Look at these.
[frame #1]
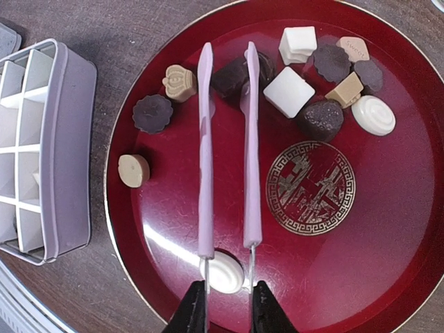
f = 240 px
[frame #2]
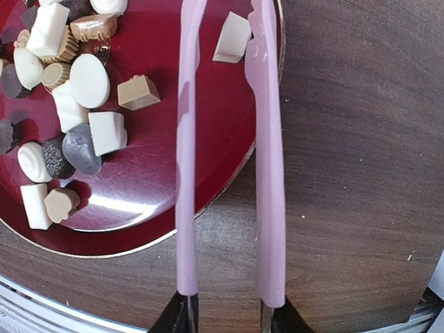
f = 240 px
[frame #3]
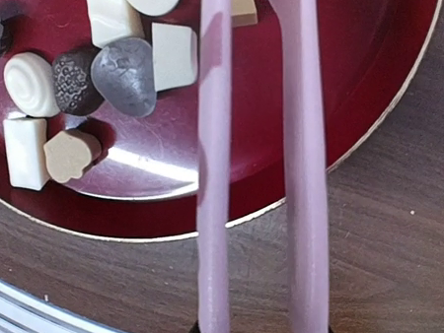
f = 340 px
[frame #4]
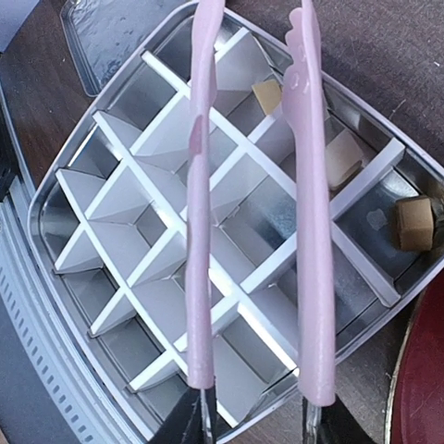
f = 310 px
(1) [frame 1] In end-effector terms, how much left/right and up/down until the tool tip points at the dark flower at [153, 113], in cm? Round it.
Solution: 5 centimeters to the left, then 6 centimeters up
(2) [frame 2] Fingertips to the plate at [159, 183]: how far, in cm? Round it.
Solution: 9 centimeters
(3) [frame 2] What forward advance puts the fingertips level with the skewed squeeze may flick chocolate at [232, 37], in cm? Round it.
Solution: 8 centimeters
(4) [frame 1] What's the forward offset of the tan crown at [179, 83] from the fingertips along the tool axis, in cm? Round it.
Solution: 11 centimeters
